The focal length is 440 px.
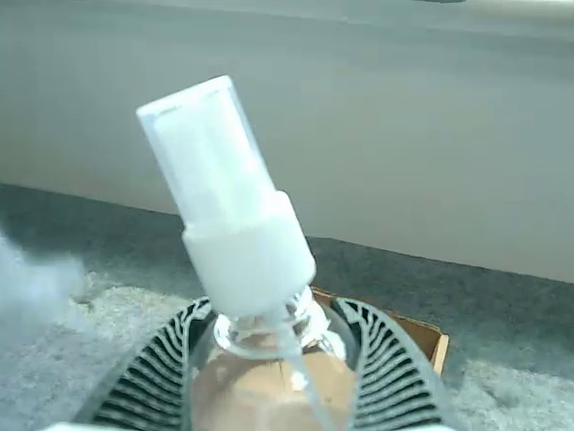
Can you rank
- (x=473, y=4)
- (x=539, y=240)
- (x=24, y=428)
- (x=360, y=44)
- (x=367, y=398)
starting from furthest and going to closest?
(x=539, y=240), (x=360, y=44), (x=473, y=4), (x=24, y=428), (x=367, y=398)

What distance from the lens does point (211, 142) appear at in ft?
0.296

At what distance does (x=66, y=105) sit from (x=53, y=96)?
1.8cm

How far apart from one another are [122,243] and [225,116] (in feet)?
1.444

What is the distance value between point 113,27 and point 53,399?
36.3cm

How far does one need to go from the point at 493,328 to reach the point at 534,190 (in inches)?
5.65

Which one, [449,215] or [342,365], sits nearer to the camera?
[342,365]

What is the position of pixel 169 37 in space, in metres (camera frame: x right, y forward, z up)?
(-0.120, 0.455, 0.183)

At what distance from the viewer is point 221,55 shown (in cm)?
44.9

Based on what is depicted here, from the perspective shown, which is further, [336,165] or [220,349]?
[336,165]

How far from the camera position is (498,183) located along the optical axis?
0.432 m

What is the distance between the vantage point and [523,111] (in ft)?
1.297

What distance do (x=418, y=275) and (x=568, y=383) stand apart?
16.1 cm

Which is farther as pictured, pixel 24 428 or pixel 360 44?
pixel 360 44

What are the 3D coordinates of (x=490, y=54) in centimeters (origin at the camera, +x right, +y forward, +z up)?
(17.8, 38.1, 14.0)

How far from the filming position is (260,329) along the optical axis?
0.101m

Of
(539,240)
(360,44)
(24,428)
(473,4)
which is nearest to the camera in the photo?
(24,428)

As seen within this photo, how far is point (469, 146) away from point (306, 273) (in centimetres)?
37.2

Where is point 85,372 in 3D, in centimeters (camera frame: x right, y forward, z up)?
(-15.4, 33.8, -12.0)

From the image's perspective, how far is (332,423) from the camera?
0.094 m

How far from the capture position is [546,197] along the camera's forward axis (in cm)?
42.5

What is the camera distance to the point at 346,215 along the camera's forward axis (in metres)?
0.495

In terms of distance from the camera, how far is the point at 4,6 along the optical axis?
1.606 ft
